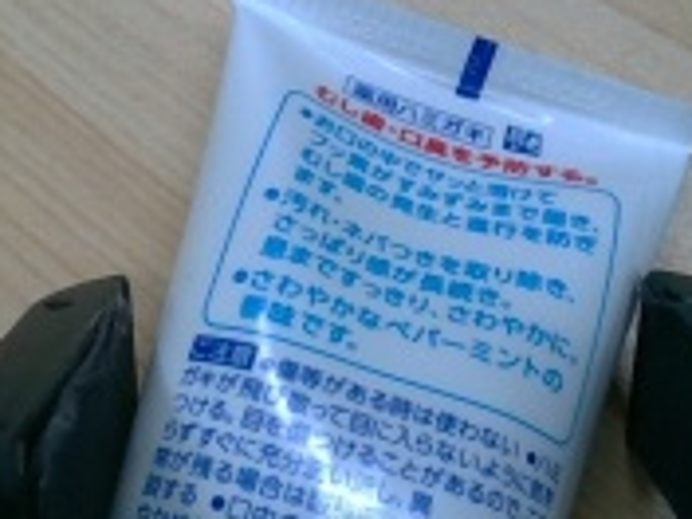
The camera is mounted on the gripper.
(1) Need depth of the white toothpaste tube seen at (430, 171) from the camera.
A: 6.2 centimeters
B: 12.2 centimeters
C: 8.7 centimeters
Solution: C
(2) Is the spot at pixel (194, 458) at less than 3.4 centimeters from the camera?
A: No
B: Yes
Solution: A
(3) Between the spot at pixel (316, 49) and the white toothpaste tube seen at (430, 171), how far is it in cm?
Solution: 1.7 centimeters
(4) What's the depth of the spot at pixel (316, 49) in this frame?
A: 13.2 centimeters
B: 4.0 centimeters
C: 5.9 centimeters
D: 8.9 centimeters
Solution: D
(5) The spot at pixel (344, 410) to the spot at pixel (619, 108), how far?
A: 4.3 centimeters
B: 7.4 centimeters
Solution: A
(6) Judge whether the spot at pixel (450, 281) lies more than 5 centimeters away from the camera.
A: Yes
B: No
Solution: A
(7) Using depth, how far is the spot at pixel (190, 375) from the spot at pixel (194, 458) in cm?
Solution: 0.8 centimeters
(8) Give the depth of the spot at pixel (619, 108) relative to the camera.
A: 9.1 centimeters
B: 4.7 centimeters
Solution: A
